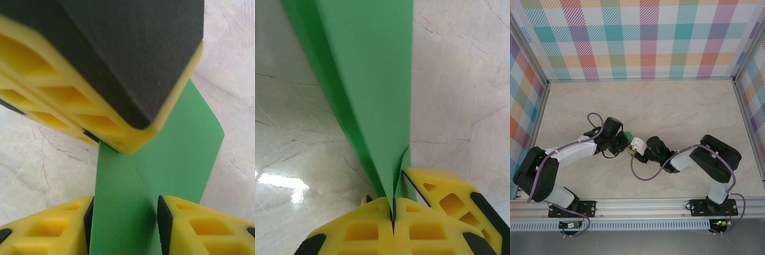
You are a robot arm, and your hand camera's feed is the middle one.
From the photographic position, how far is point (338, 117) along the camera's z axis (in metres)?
0.130

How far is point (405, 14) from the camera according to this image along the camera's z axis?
130 millimetres

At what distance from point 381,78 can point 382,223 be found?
91 millimetres

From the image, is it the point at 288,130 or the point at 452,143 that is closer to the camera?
the point at 288,130

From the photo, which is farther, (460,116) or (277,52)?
(460,116)

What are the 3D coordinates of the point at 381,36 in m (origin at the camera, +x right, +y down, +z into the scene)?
(-0.001, -0.053, 0.126)

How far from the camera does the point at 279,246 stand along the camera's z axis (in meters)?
0.139

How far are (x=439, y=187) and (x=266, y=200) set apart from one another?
9.7 centimetres

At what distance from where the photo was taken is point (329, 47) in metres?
0.112

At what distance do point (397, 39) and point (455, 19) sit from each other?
0.178ft

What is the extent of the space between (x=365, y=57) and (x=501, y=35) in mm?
143

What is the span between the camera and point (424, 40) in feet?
0.479

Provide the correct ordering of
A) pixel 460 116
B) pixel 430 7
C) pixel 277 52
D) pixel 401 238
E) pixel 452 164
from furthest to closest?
pixel 452 164 > pixel 460 116 > pixel 430 7 > pixel 277 52 > pixel 401 238

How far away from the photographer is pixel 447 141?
0.660ft

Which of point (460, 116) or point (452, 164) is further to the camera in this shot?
point (452, 164)

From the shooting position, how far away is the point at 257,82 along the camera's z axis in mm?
102

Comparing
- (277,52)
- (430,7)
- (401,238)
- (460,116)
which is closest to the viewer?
(401,238)

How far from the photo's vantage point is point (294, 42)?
0.341ft

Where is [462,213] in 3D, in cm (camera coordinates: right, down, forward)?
(4.2, 4.5, 11.2)

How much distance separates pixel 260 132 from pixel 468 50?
16.0 centimetres

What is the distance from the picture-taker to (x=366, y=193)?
0.166 meters

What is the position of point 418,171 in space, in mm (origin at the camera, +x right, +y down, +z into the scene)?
(21, 25, 124)
